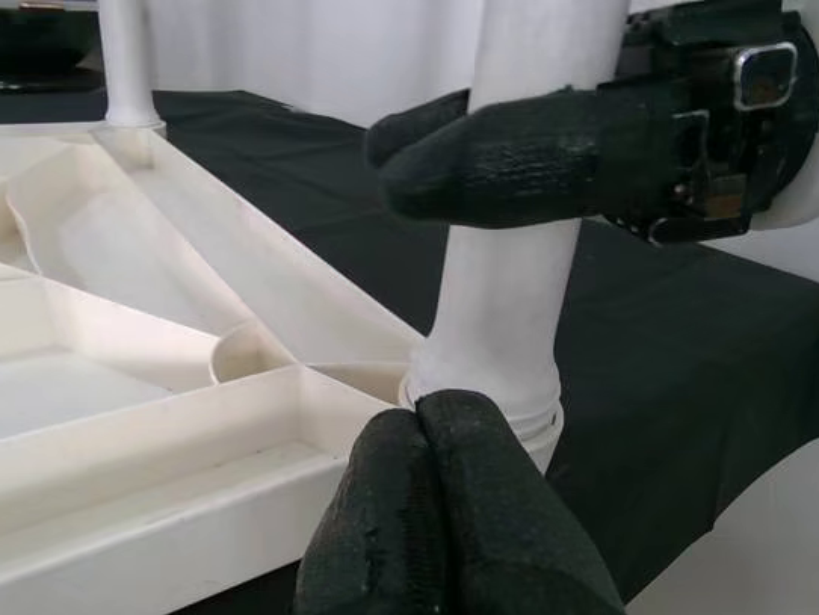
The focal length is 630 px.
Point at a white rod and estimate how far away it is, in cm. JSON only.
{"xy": [124, 26], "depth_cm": 45.4}
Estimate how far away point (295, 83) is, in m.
0.80
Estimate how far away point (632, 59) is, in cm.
14.6
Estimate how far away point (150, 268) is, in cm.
30.9
